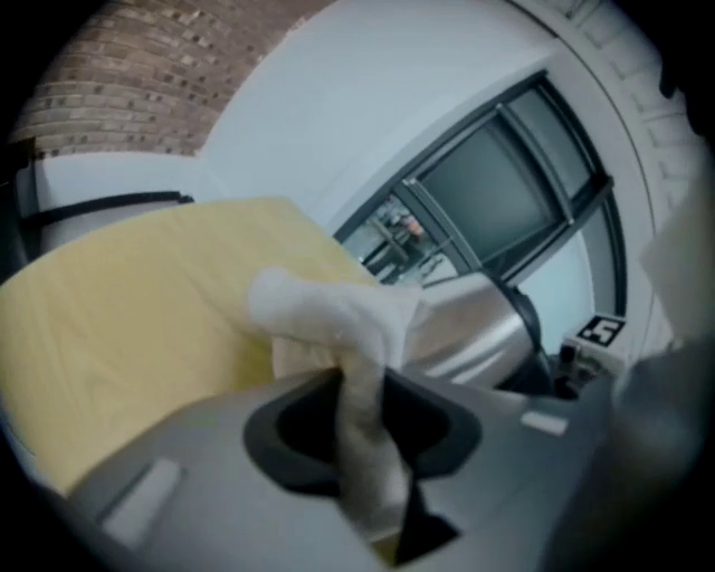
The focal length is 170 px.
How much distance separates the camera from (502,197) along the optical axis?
2.797 feet

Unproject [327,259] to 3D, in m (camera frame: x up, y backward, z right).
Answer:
(0.060, -0.389, -0.074)

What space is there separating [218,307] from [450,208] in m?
1.330

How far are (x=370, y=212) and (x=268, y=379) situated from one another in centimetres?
104.6

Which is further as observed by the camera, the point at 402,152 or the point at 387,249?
the point at 387,249

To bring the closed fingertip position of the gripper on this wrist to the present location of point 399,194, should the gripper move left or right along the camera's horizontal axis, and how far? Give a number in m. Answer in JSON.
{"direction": "right", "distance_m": 0.215}

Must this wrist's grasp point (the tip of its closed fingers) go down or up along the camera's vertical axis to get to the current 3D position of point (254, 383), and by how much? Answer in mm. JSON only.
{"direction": "down", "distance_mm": 40}

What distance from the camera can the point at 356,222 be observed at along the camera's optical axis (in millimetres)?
994

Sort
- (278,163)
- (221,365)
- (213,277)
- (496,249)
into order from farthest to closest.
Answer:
1. (496,249)
2. (278,163)
3. (213,277)
4. (221,365)

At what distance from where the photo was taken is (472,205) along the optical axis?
38.36 inches

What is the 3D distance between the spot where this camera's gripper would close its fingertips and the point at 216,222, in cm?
29.1

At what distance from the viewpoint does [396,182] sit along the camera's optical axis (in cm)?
81.1

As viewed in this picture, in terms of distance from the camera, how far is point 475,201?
3.129 feet

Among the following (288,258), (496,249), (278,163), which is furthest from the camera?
(496,249)

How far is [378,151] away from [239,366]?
77.6 cm

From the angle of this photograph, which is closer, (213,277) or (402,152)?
(213,277)

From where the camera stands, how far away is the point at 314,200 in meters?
0.691

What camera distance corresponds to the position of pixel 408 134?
51.8 cm

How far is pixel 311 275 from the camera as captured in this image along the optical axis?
12.00 inches

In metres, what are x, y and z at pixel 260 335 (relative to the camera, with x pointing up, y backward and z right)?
(-0.056, -0.167, -0.109)

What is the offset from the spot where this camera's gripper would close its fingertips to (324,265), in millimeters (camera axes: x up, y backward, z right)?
(97, -251, -84)

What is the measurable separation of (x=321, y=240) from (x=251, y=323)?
1.009ft

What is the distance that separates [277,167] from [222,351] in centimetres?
87.5

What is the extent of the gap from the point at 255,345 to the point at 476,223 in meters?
1.372

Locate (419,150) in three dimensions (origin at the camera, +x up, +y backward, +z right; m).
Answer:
(0.682, -0.689, 0.303)

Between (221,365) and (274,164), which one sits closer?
(221,365)

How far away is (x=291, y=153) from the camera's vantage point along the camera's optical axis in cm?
63.4
